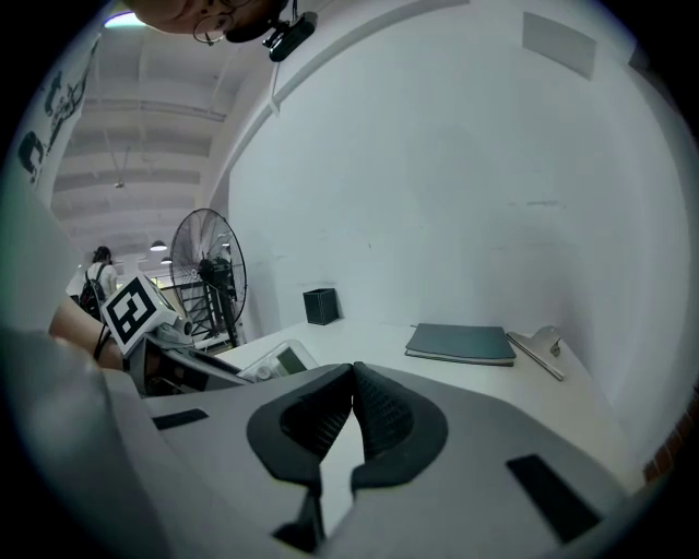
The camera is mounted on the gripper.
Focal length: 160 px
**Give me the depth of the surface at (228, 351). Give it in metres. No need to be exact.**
0.46 metres.

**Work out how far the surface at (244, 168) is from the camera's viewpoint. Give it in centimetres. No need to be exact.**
124 centimetres.

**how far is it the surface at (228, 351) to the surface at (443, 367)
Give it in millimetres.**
632 millimetres.

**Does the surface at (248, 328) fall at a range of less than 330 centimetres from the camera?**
Yep.

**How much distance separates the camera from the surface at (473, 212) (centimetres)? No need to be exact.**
37 centimetres.

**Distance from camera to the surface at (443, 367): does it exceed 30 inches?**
Nope.

